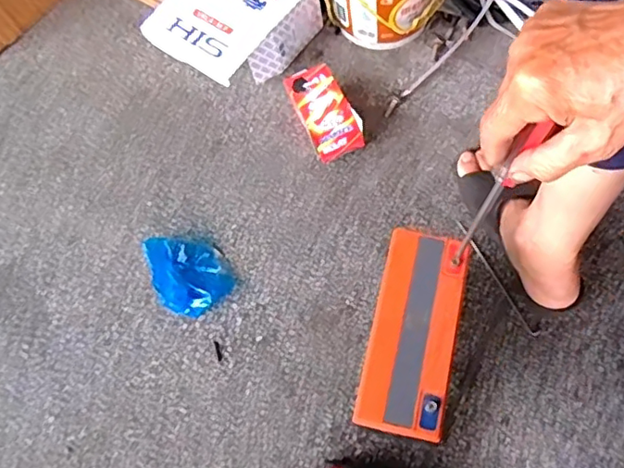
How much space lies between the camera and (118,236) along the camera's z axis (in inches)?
30.09

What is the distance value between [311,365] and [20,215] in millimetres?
432

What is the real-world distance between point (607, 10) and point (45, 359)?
2.268 feet

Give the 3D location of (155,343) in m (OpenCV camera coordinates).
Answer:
(-0.182, 0.128, 0.708)

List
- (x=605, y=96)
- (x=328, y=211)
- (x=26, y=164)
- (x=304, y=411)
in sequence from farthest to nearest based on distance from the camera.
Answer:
(x=26, y=164) > (x=328, y=211) > (x=304, y=411) > (x=605, y=96)

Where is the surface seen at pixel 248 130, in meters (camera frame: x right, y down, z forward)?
(-0.086, -0.144, 0.801)

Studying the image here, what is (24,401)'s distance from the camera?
70.3 cm

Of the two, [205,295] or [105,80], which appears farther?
[105,80]

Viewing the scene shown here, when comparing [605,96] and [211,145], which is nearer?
[605,96]

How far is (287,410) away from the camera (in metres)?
0.664

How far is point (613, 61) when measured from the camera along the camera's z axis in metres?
0.256

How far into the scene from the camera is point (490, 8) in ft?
2.617

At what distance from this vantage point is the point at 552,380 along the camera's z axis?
0.639 meters

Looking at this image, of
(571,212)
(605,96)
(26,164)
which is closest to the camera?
(605,96)

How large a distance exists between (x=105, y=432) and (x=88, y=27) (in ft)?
1.938

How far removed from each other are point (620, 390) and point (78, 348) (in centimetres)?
62.9

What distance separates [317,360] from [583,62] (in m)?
0.492

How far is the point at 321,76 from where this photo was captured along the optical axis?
74.9cm

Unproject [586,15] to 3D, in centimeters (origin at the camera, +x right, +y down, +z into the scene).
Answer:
(13.9, -11.1, 27.2)

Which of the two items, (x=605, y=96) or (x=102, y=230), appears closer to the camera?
(x=605, y=96)

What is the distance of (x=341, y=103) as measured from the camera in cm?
73.3

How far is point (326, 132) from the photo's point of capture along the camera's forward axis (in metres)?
0.732

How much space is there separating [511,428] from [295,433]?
0.781 ft
